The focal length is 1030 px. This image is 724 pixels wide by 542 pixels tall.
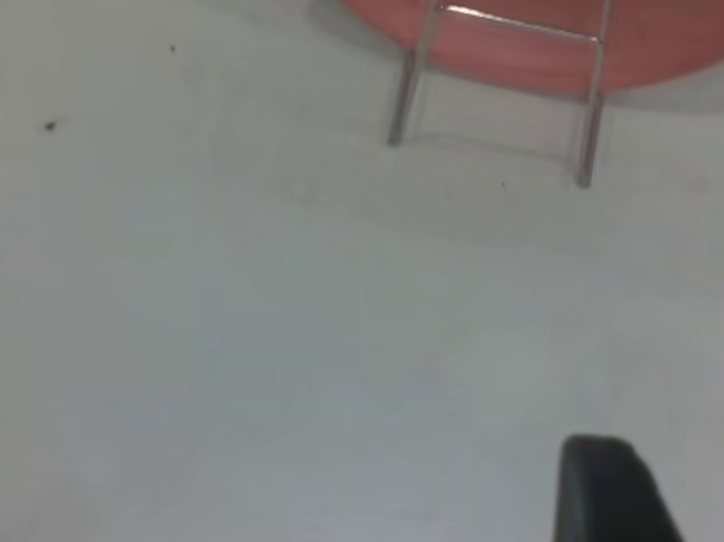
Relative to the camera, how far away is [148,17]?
0.489 meters

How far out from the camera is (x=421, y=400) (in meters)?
0.421

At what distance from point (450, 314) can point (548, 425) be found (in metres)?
0.060

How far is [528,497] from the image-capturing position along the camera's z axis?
0.407 m

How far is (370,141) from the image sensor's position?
46.3cm

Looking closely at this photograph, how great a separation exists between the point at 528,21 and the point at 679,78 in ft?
0.255

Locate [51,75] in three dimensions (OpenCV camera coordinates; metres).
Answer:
(-0.146, -0.092, 0.480)

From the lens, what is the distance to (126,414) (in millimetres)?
422

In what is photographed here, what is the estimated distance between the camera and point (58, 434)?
0.420 m

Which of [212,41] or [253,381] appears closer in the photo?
[253,381]

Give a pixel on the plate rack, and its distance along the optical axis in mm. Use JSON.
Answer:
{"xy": [521, 22], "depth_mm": 443}

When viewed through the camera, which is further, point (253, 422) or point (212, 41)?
point (212, 41)

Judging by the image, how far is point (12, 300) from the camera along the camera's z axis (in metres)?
0.441

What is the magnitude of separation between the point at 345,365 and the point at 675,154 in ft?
0.564

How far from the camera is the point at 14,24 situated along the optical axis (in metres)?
0.490

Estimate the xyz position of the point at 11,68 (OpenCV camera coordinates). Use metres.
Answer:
(-0.165, -0.096, 0.481)

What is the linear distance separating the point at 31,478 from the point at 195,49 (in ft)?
0.680
